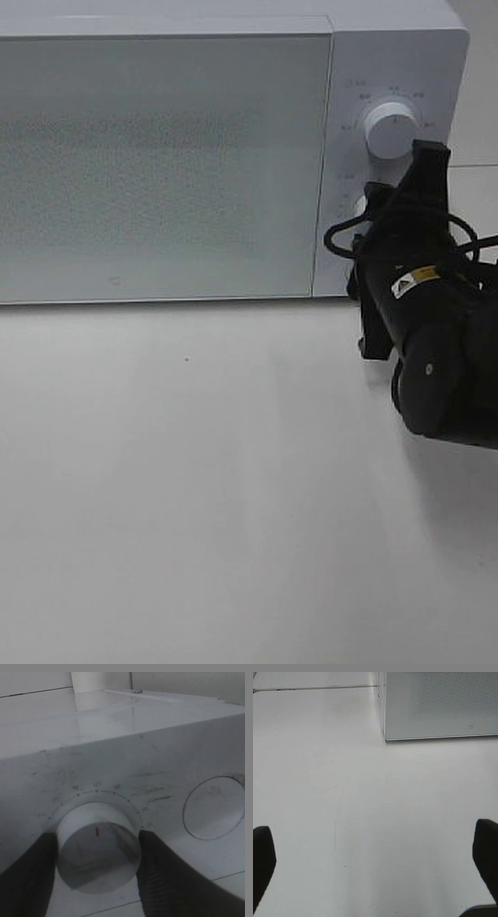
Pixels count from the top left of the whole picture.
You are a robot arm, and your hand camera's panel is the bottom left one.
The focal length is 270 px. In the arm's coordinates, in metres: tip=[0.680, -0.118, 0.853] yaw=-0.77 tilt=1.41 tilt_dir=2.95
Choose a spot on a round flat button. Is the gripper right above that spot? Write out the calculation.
Round flat button: at (215, 808)
Spot straight below the gripper: (95, 849)
Offset right in the picture: about -0.010 m (measured parallel to the ground, though from here the point appears right of the landing spot)
Offset up in the picture: about 0.000 m
Picture right, in the arm's axes = (cos(yaw), sin(yaw)) = (cos(-0.77), sin(-0.77)) = (0.718, -0.696)
Picture up, in the arm's axes = (-sin(yaw), cos(yaw)) = (0.696, 0.718)
Move = offset right * picture right + offset up * picture up = -0.010 * (0.718, -0.696) + 0.000 * (0.696, 0.718) = (-0.007, 0.007) m
Target = tip + move = (0.680, -0.118) + (-0.007, 0.007) = (0.673, -0.111) m
Length of the move = sqrt((-0.007)^2 + 0.007^2) = 0.010 m
Lined up (within 0.02 m)? 0.010 < 0.02, so yes
